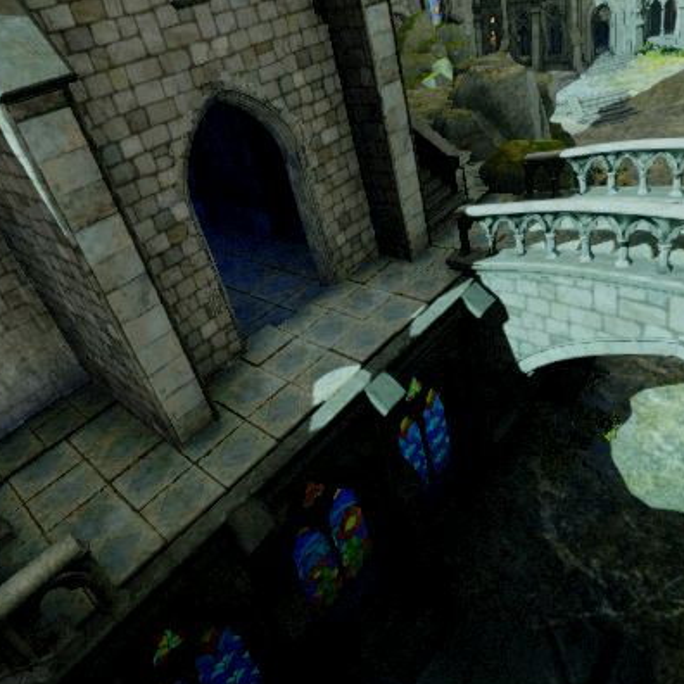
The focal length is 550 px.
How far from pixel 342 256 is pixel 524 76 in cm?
981

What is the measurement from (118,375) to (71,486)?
74.6 inches

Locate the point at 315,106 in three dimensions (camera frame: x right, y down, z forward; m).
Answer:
(-0.56, -4.96, 10.99)

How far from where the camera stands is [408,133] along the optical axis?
11.7 m

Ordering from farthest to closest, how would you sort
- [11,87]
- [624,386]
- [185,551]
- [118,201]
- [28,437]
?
1. [624,386]
2. [28,437]
3. [185,551]
4. [118,201]
5. [11,87]

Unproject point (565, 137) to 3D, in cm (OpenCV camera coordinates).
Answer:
(907, -834, 2113)

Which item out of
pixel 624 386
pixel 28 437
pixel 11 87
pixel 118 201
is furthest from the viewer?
pixel 624 386

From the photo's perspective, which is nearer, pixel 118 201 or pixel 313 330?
pixel 118 201

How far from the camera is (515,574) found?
13470 mm

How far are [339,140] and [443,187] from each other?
3.88 m

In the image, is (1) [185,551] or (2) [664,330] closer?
(1) [185,551]

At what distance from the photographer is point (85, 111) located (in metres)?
8.04

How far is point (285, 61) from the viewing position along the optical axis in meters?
10.2

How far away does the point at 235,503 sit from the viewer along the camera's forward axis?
28.6 ft

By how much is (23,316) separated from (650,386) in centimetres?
1623

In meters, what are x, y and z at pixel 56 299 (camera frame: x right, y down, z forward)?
(-5.21, -0.84, 10.27)

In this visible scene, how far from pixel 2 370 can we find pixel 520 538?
465 inches

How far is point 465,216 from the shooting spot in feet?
37.8

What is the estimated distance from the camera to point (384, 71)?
1067cm

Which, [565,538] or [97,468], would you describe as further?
[565,538]

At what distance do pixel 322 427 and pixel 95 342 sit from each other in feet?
13.9

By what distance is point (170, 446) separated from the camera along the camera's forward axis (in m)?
10.0

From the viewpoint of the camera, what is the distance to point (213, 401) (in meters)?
10.1
